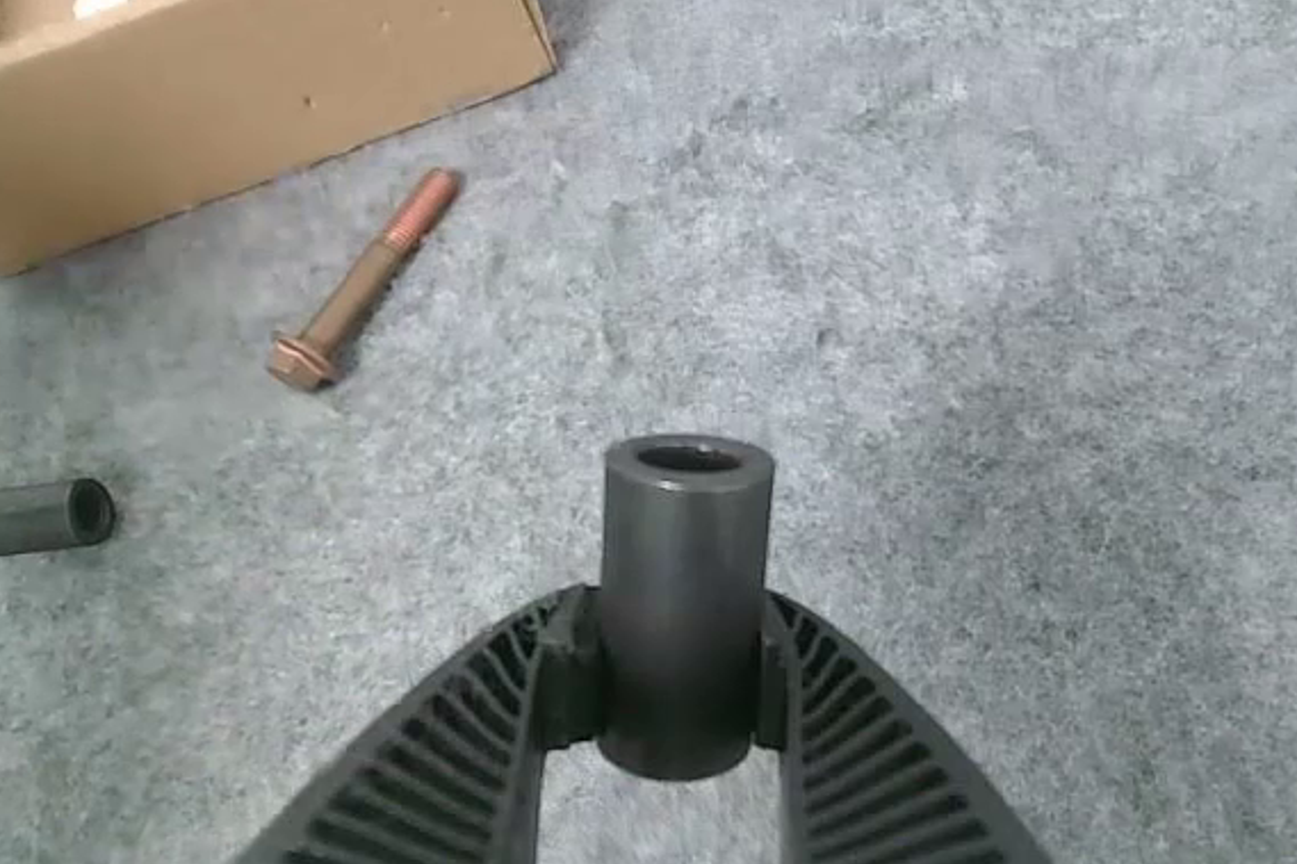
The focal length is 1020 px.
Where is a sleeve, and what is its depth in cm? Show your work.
Pixel: (684, 598)
Edges: (673, 781), (691, 437)
Apparent span = sqrt((691 - 673)^2 + (781 - 437)^2) = 344 px
Physical span ≈ 4.2 cm
Distance from the camera = focal length * physical span / apparent span = 1020 * 4.2 / 344 = 12.5 cm
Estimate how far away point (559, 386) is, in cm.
27.4
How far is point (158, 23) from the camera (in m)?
0.253
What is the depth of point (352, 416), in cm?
28.0
